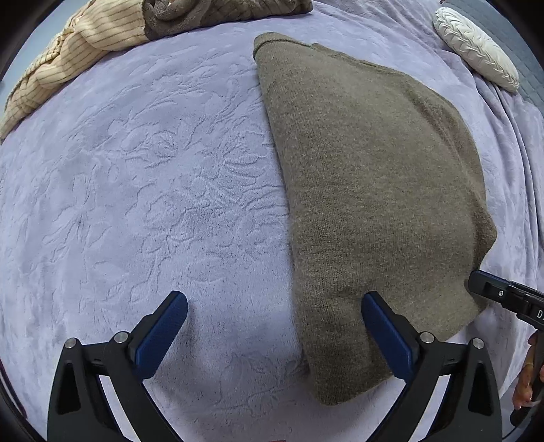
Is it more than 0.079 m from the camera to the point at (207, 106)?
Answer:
yes
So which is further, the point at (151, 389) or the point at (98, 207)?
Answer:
The farther one is the point at (98, 207).
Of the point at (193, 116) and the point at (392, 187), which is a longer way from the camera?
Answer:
Looks like the point at (193, 116).
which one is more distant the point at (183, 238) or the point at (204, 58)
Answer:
The point at (204, 58) is further.
